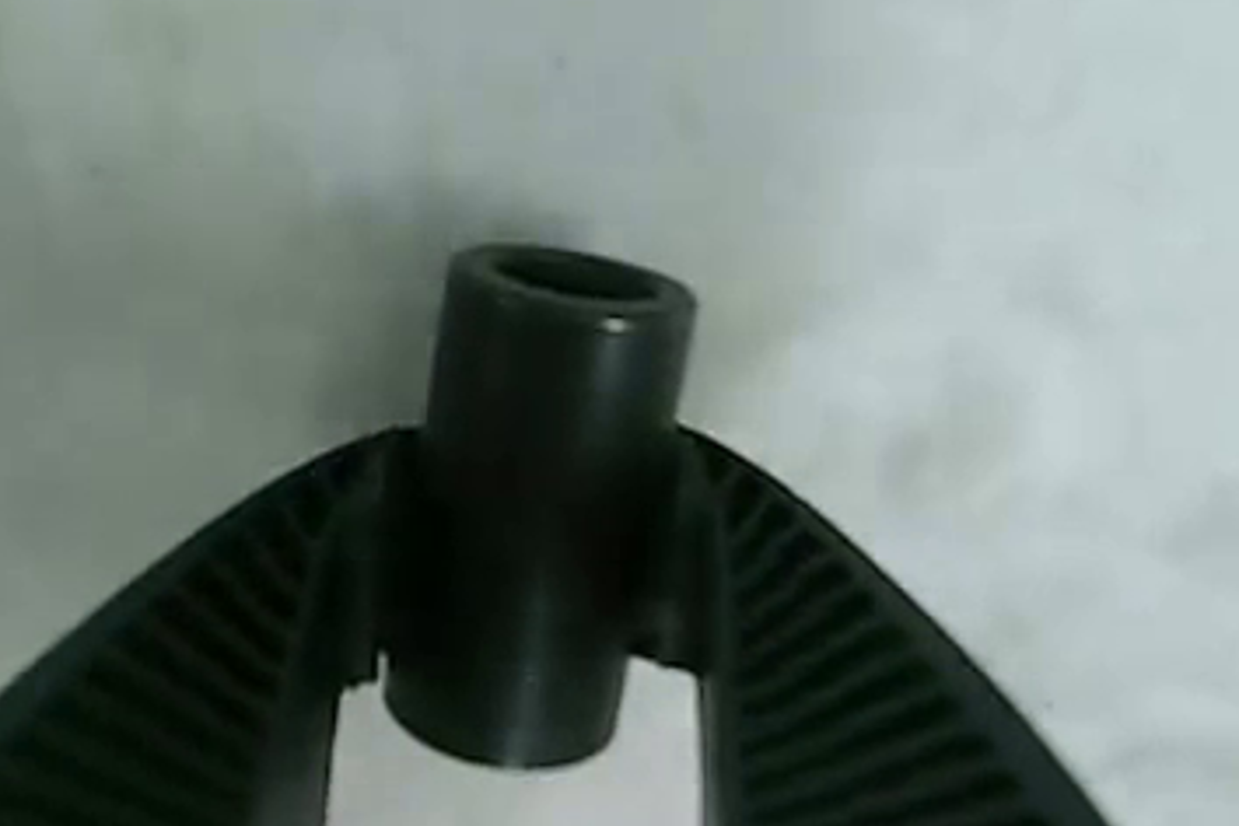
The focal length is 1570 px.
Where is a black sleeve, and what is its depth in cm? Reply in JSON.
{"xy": [547, 498], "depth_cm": 11.4}
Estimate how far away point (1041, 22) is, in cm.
12.1
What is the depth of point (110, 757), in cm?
9.2
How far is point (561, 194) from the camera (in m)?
0.126
